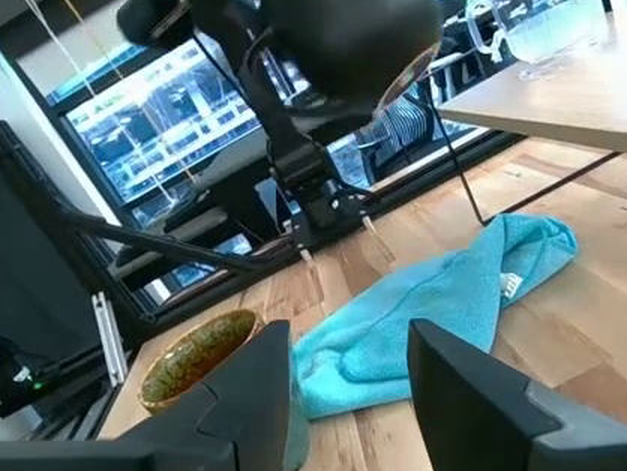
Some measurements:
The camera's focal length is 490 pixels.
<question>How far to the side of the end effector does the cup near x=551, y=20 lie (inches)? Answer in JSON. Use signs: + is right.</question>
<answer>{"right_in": 8.0}</answer>
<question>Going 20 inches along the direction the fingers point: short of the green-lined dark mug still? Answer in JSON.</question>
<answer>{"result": false}</answer>
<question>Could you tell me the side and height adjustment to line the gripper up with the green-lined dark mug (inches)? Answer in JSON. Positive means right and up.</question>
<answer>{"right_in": -3.6, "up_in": -5.8}</answer>
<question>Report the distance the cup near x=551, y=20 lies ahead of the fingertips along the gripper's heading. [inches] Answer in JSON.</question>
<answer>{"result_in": 14.8}</answer>
